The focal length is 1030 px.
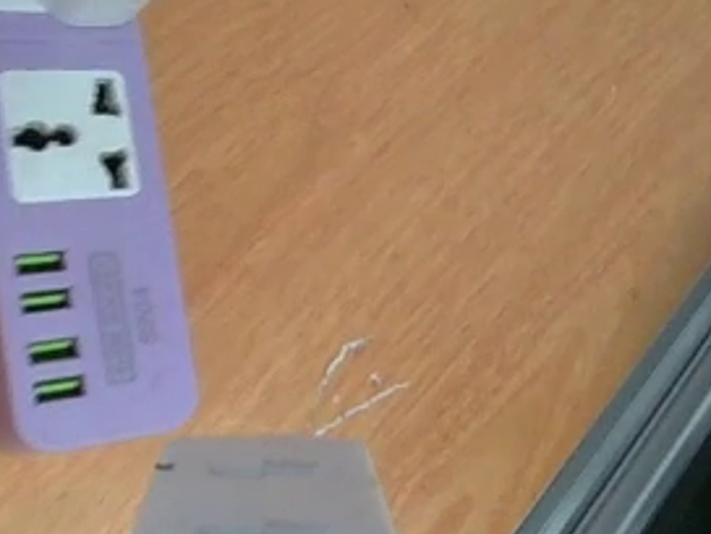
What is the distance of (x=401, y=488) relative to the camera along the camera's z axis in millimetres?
327

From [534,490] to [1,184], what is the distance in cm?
21.0

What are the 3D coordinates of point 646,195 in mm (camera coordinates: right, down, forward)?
(113, -28, 412)

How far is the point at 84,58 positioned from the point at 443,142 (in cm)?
14.2

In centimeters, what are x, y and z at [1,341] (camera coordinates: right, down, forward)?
(-8.4, 1.8, 23.7)

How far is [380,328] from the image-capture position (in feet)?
1.090

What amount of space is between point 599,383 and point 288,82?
15.9 cm

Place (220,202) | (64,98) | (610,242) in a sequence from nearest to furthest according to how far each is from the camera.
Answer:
(64,98), (220,202), (610,242)

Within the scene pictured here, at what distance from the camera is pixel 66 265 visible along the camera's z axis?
0.811ft

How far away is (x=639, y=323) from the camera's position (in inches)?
15.68

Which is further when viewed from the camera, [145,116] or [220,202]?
[220,202]

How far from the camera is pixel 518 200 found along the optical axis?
1.228 feet

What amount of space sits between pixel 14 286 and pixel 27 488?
0.059 metres

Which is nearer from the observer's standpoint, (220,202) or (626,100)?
(220,202)

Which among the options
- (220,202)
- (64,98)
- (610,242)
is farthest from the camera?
(610,242)

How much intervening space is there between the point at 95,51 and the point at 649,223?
23.8cm

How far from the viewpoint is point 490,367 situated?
1.163 ft

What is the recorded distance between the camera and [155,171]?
0.867 ft

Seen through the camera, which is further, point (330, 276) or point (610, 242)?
point (610, 242)

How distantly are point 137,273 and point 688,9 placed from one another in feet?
0.961

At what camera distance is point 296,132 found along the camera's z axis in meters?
0.327

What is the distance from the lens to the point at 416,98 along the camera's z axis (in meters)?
0.356

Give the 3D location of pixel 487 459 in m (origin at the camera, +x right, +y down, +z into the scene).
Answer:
(0.043, 0.064, 0.348)
